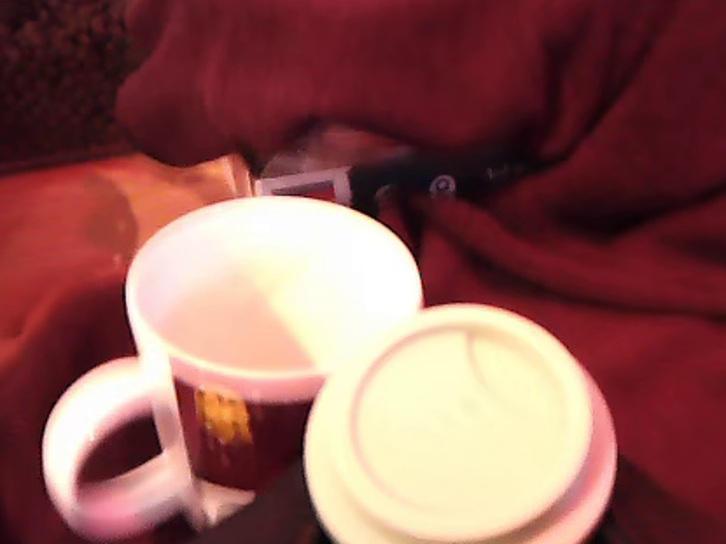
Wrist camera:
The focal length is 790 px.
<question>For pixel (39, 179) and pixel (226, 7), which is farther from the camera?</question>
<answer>pixel (39, 179)</answer>
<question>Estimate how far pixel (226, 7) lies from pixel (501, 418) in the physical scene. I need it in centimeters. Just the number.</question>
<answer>25.6</answer>
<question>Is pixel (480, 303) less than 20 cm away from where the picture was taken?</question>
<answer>No.</answer>
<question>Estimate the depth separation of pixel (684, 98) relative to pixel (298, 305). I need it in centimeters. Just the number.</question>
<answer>6.9</answer>
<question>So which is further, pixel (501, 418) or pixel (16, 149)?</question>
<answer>pixel (16, 149)</answer>
